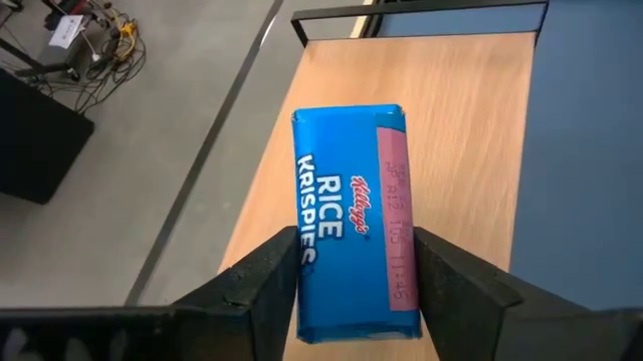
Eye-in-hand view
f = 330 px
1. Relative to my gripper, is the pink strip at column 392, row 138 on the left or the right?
Right
